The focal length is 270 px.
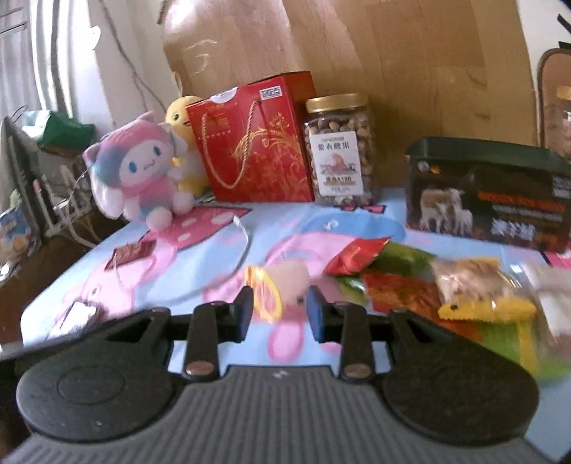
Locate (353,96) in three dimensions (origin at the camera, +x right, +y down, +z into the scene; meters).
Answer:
(0.095, -0.171, 0.302)

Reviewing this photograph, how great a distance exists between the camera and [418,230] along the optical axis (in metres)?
0.260

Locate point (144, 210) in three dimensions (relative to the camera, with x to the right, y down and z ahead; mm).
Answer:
(-234, -33, 420)

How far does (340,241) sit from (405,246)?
7.5 centimetres

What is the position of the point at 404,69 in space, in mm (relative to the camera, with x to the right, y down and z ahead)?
(200, -253, 330)

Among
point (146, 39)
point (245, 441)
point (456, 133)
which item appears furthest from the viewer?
point (146, 39)

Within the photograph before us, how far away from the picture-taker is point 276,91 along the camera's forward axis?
32.8 cm

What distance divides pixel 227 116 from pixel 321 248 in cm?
25.8

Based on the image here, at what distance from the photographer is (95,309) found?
0.836ft

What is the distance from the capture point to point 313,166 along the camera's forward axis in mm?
356

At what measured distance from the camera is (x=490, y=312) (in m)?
0.105

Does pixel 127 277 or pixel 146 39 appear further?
pixel 146 39

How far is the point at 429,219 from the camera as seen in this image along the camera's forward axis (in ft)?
0.809

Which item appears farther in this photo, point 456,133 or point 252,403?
point 456,133

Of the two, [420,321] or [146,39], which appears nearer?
[420,321]

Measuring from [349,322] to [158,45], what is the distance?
0.769 meters

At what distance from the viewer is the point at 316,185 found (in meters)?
0.368

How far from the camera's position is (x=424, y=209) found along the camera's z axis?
0.807 feet

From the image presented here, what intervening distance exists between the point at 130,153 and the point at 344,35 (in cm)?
40.3

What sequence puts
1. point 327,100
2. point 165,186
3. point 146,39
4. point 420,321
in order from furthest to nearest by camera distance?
point 146,39, point 165,186, point 327,100, point 420,321

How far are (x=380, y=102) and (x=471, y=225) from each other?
268 mm

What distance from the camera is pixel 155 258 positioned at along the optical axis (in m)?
0.344

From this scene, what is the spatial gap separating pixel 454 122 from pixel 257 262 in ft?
1.218
